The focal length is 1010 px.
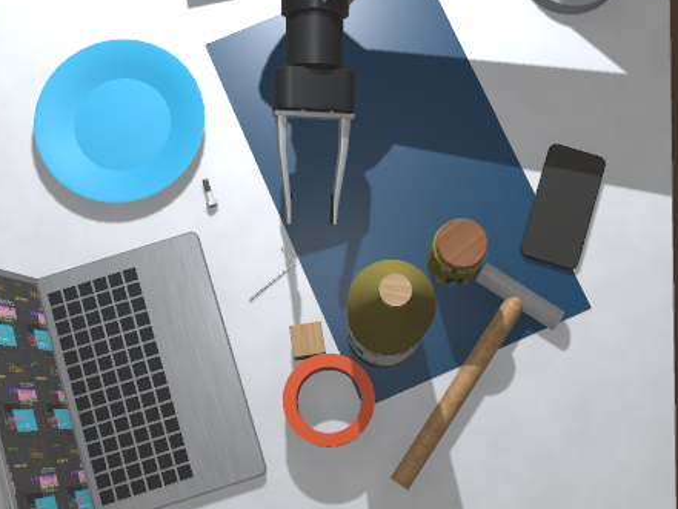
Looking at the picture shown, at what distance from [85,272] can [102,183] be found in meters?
0.11

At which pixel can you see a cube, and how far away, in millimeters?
(306,340), 1187 millimeters

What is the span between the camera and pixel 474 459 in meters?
1.20

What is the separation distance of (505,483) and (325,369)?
9.86 inches

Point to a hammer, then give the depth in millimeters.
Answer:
(475, 365), 1192 millimeters

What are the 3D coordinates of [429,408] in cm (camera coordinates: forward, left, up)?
(120.9, -10.9, -18.4)

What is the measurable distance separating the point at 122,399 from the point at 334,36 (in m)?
0.49

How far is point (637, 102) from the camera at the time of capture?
1284 mm

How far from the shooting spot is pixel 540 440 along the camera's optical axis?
3.938ft

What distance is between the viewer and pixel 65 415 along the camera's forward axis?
1.18 meters

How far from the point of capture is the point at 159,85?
1.29 meters

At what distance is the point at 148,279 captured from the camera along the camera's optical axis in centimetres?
123.0

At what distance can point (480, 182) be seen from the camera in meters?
1.26

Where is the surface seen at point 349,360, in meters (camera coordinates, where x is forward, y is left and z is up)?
(1.172, -0.012, -0.123)

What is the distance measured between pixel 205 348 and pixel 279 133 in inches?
10.86

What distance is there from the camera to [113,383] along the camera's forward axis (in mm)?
1204
